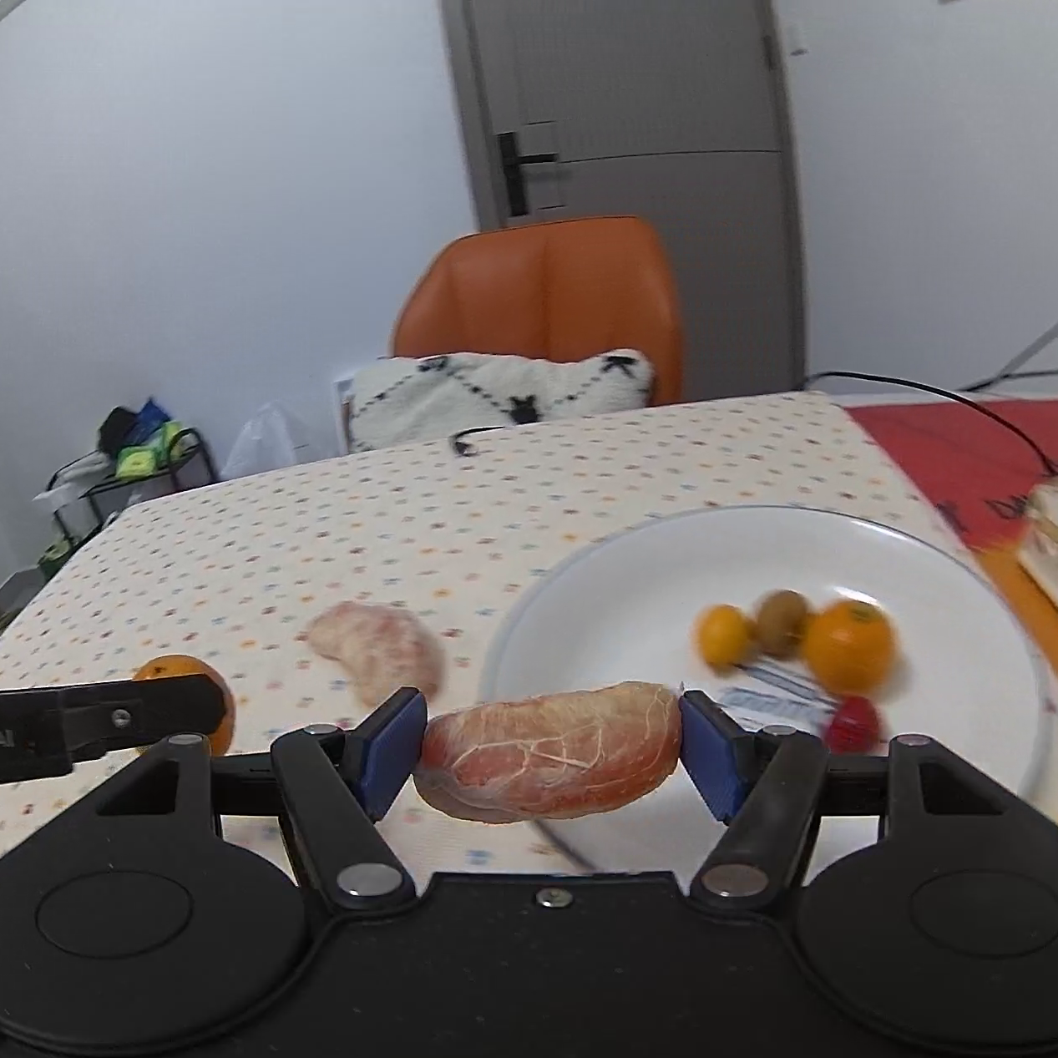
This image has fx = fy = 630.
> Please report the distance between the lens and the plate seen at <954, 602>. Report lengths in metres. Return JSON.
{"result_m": 0.224}
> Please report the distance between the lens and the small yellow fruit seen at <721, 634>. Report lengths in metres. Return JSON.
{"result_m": 0.248}
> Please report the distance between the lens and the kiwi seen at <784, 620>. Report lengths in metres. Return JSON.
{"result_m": 0.243}
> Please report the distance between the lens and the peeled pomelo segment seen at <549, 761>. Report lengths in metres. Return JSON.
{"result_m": 0.120}
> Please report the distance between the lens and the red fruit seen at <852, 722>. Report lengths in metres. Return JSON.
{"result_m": 0.193}
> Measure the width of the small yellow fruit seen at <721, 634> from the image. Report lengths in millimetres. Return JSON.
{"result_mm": 27}
